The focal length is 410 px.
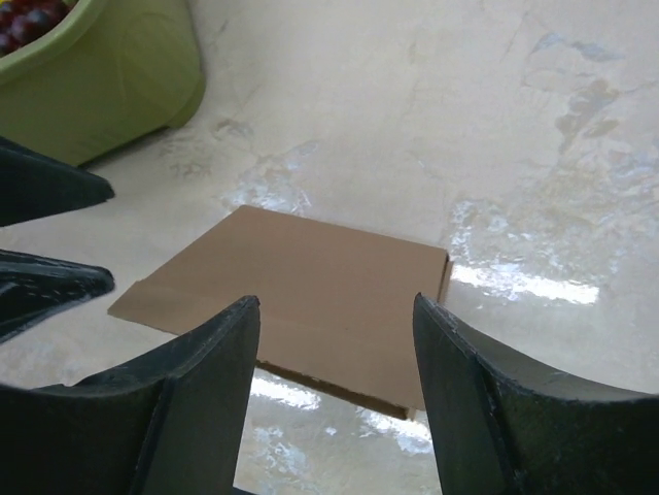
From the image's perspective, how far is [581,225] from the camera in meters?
0.334

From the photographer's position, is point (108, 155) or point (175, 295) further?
point (108, 155)

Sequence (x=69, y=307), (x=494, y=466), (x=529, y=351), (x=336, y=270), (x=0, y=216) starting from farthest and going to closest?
(x=529, y=351) → (x=336, y=270) → (x=0, y=216) → (x=69, y=307) → (x=494, y=466)

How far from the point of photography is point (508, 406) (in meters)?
0.065

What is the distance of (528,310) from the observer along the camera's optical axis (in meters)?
0.333

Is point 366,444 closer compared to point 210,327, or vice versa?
point 210,327

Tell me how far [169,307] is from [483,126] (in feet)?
0.998

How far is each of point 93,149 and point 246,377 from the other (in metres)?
0.405

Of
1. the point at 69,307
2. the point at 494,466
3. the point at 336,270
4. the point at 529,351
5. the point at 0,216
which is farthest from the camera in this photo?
the point at 529,351

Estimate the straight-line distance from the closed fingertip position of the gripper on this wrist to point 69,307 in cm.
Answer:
12.7

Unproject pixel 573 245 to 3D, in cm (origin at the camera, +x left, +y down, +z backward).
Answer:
(-19.5, -0.6, -33.3)

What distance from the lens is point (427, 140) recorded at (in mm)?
378

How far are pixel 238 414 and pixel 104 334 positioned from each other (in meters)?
0.384

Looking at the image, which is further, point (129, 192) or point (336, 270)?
point (129, 192)

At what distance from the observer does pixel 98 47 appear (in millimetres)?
310

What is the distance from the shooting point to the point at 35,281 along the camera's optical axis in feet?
0.552

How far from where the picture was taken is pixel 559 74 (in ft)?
1.178

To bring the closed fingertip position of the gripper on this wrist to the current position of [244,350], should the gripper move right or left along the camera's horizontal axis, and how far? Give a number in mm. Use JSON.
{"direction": "left", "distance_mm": 27}

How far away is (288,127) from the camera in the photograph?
1.366 feet

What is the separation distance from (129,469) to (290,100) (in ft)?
1.338

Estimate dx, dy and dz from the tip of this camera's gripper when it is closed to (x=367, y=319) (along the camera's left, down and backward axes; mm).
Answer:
(-20, 23, -104)

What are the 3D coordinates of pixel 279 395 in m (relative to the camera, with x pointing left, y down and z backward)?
(0.054, 0.130, -0.372)

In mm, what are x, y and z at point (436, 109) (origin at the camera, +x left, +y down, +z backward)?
(-93, -136, -381)

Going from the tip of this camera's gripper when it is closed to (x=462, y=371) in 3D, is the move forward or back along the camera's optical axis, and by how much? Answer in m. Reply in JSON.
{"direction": "back", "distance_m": 0.061}

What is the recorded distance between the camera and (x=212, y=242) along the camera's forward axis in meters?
0.322

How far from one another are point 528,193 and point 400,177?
0.370ft

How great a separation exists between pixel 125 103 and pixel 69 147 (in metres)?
0.091
